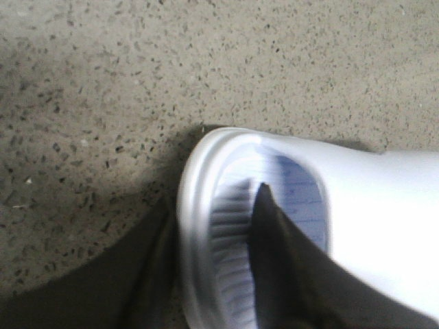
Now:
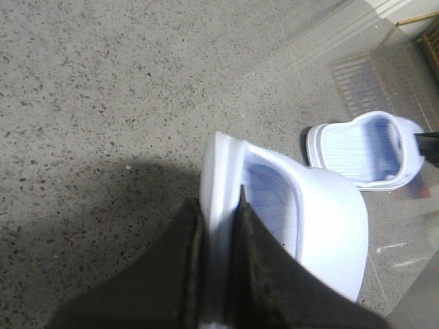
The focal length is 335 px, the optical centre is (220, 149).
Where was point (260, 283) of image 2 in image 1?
on the gripper
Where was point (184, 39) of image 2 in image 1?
out of view
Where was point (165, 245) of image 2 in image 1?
on the gripper
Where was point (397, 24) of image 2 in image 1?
out of view
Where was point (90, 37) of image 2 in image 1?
[385, 61]
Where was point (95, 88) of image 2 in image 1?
[383, 119]
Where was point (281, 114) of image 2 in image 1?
out of view
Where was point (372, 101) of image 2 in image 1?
out of view
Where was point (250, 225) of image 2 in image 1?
on the gripper
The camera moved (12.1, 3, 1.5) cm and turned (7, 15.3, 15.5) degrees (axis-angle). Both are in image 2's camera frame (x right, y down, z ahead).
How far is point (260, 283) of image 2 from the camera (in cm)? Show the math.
Same point in image 1: it moves with the camera, so can't triangulate
Depth ≈ 7.0 cm
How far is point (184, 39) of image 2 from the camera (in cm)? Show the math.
Same point in image 1: out of view, so can't triangulate
Depth ≈ 31.0 cm
